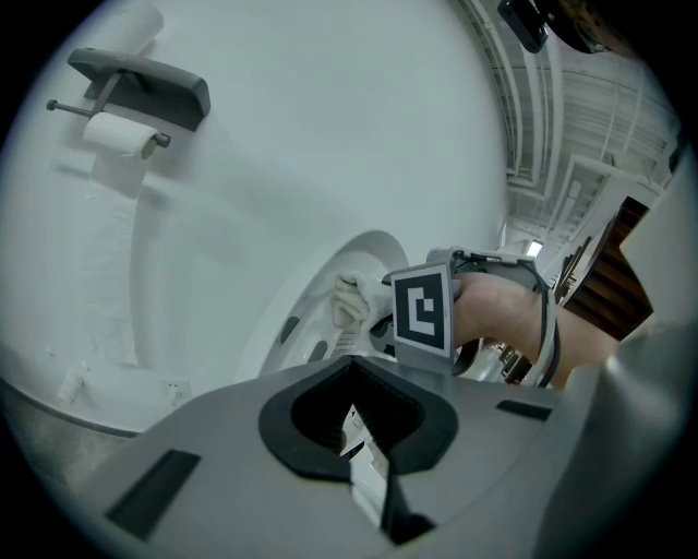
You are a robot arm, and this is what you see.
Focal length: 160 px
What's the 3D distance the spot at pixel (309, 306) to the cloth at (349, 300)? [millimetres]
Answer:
roughly 60 mm
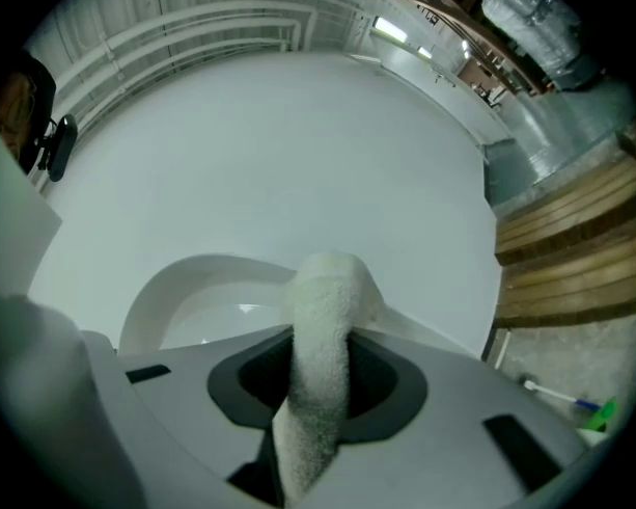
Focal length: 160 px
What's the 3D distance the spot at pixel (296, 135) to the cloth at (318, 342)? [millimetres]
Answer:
roughly 598 mm
